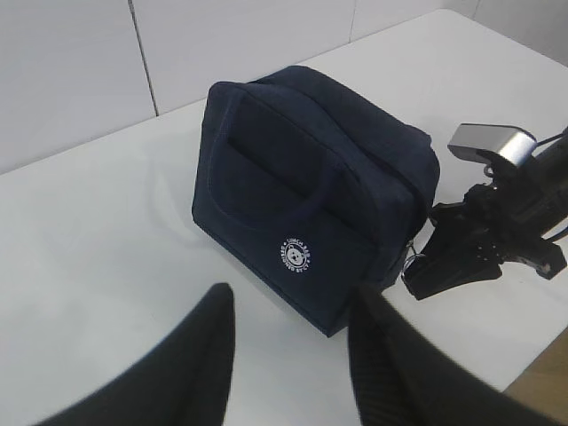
Q: From the camera, how far is the lunch bag @ (302,196)? (in centimetres) Answer in a sentence.
A: The lunch bag @ (302,196) is at a depth of 38.6cm.
Q: Estimate the camera's range to point (186,123). (in centimetres) Answer in a sentence.
A: From the viewpoint of this photo, point (186,123) is 67.2cm away.
Q: Between point (195,319) and point (345,314), which is nearer the lens? Answer in a sentence.
A: Comparing how far point (345,314) and point (195,319) are from the camera, the nearer is point (195,319).
Q: Okay, point (299,230) versus point (116,153): which one's closer to the camera? Answer in a sentence.
A: When point (299,230) and point (116,153) are compared by distance to the camera, the closer is point (299,230).
Q: the camera and point (116,285) more than 30cm apart?
A: yes
Q: What distance separates point (449,368) from the camera? (in centimetres) Answer in a sentence.
A: From the viewpoint of this photo, point (449,368) is 7.7cm away.
Q: How far from point (186,123) is point (299,230)? (in centimetres) Answer in a sentence.
A: The estimated distance from point (186,123) to point (299,230) is 34.7cm.
Q: How far off is the lunch bag @ (302,196) from point (116,153)? (in centimetres) Answer in a sentence.
A: distance from point (116,153) to the lunch bag @ (302,196) is roughly 35.3cm
